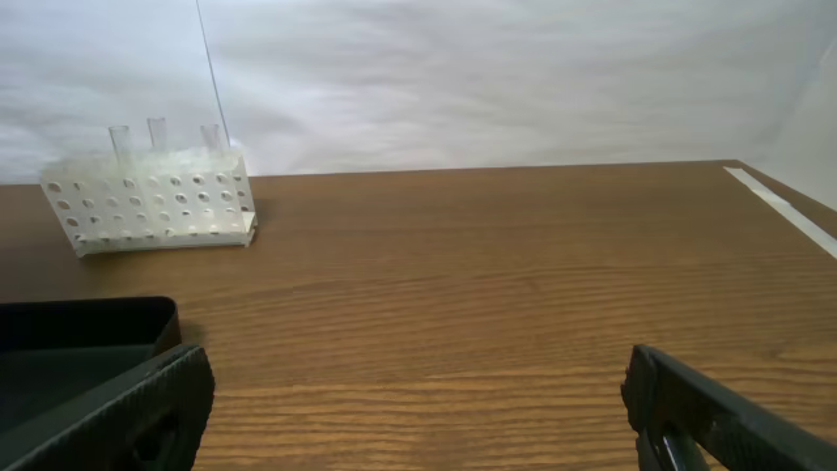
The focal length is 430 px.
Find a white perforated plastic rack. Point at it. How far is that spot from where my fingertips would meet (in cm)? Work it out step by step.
Where the fingertips would meet: at (420, 366), depth: about 9.8 cm
White perforated plastic rack: at (158, 198), depth: about 42.0 cm
Forward = object depth - fingertip depth = 42.0 - 9.8 = 32.2 cm
Right of the fingertips: about -25.8 cm
Down from the fingertips: about -7.0 cm
Straight-line distance = sqrt(forward^2 + right^2 + down^2) = sqrt(32.2^2 + (-25.8)^2 + (-7.0)^2) = 41.9 cm
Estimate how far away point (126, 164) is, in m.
0.417
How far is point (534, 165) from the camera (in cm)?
64.3
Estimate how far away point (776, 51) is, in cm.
57.7
